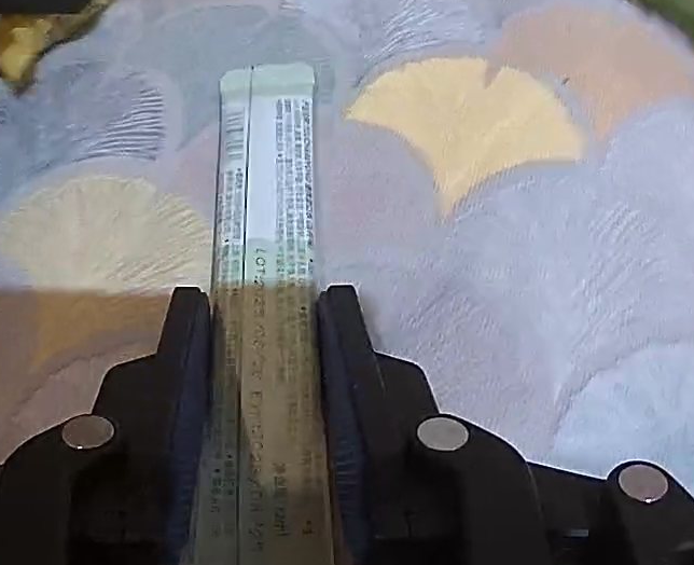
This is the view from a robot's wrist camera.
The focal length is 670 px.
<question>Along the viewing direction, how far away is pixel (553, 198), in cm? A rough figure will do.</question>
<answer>Its depth is about 14 centimetres.</answer>
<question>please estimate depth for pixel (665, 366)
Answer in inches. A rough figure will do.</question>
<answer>About 5 inches from the camera.</answer>
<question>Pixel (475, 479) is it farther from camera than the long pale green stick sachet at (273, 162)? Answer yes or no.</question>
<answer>No</answer>
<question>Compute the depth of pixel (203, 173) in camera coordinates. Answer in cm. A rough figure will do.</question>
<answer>15 centimetres.</answer>
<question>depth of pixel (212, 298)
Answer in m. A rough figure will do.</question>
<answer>About 0.13 metres.</answer>
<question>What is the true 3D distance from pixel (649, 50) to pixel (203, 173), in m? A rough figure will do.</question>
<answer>0.13 metres or so.</answer>
